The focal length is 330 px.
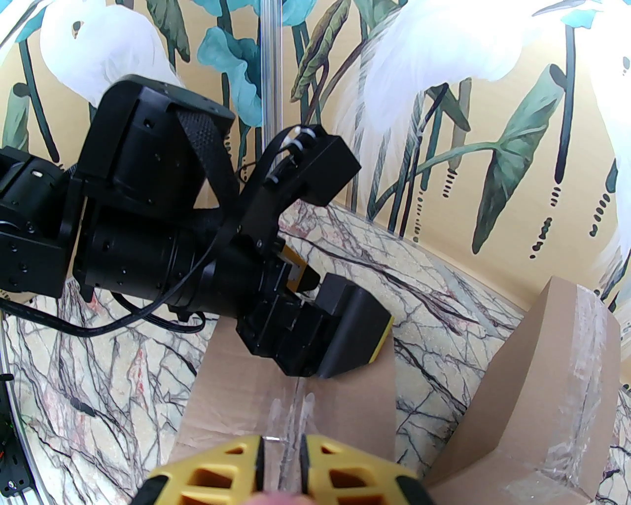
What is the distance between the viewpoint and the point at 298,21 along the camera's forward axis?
556mm

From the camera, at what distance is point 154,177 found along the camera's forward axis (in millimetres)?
146

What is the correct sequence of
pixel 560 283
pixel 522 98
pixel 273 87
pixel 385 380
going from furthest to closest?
pixel 273 87 → pixel 522 98 → pixel 560 283 → pixel 385 380

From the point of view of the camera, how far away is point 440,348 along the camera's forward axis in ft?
1.334

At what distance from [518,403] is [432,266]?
0.388 m

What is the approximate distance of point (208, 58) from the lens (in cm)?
56.7

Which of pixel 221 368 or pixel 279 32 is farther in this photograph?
pixel 279 32

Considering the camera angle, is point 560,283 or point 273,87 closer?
point 560,283

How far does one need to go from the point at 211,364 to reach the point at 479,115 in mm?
490

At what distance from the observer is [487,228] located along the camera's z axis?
47.7 centimetres

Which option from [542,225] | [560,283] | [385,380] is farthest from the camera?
[542,225]

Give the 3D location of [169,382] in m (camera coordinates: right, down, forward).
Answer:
(-0.143, 0.158, 0.374)

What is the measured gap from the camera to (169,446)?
307mm

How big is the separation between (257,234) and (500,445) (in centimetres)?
21.9

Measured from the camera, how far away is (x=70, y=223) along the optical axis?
13.5 cm

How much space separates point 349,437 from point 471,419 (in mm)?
204

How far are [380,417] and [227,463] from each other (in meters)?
0.138

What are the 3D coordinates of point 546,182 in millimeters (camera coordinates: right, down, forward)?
(392, -108, 358)

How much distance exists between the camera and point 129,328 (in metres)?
0.436

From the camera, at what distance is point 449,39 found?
0.370 metres

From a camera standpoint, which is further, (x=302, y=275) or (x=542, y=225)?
(x=542, y=225)

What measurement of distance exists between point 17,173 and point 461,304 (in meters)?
0.562

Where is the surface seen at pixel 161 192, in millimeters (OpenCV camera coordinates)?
(-59, -31, 151)
